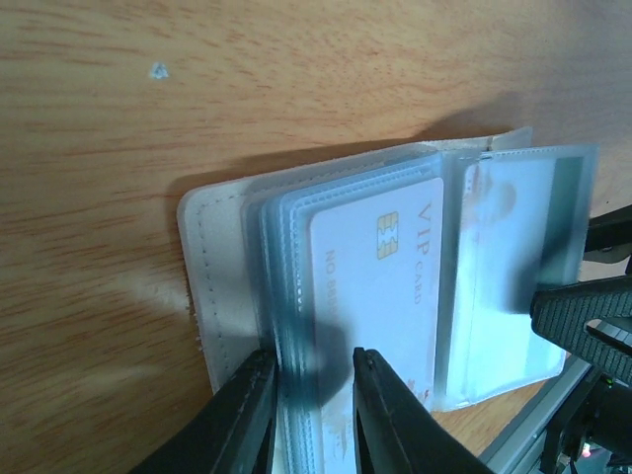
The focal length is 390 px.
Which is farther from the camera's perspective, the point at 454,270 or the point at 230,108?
the point at 454,270

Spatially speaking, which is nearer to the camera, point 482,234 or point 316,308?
point 316,308

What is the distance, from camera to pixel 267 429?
0.285ft

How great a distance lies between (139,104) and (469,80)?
0.364 feet

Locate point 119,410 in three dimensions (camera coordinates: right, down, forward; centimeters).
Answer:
(-3.9, 3.5, 7.7)

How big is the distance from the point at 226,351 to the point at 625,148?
1.111 ft

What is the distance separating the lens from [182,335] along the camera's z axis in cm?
8.2

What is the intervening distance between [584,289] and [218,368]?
0.117m

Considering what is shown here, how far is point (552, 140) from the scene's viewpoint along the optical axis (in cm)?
19.3

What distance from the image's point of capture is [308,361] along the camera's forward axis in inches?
3.62

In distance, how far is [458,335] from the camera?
0.133 m

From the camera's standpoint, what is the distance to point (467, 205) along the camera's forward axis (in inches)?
4.60

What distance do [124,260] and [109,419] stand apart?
0.033m

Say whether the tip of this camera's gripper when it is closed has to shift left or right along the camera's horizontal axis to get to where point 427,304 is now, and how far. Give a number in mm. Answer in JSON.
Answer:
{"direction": "right", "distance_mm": 35}

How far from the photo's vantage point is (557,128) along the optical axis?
19.3 centimetres

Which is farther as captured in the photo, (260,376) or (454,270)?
(454,270)

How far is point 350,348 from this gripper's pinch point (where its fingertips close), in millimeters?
11

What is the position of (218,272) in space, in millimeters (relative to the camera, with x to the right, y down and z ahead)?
(-19, 8, 80)

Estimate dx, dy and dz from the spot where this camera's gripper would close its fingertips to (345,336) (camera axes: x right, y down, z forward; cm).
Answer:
(0.8, -0.8, 0.3)

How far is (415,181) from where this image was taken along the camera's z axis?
0.342ft

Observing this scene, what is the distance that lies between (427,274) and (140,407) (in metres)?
0.083

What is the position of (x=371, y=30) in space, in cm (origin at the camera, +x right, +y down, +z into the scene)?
(1.5, -5.2, 9.8)

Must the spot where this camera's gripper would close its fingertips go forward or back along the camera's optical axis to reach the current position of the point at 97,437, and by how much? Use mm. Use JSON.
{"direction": "back", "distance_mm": 20}

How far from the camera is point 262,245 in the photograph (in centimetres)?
8.3

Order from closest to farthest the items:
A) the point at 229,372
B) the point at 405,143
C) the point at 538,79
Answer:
the point at 229,372, the point at 405,143, the point at 538,79

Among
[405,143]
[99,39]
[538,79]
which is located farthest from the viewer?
[538,79]
